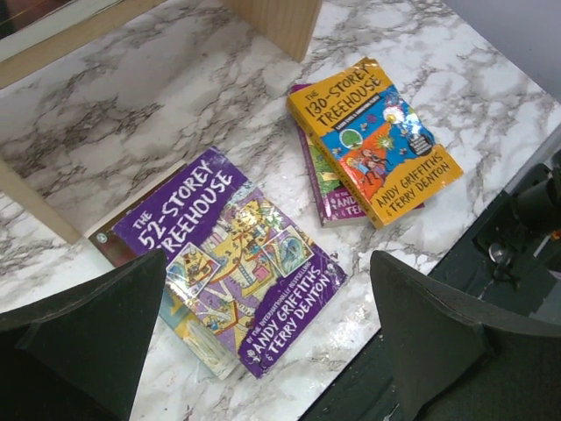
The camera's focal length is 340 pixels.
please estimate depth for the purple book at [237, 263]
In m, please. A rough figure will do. Its depth is about 0.33 m.
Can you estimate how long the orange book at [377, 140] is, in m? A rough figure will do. I'd say 0.20 m.
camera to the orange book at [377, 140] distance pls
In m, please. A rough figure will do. 0.42 m.
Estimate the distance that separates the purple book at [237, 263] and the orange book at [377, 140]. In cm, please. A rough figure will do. Best guess: 23 cm.
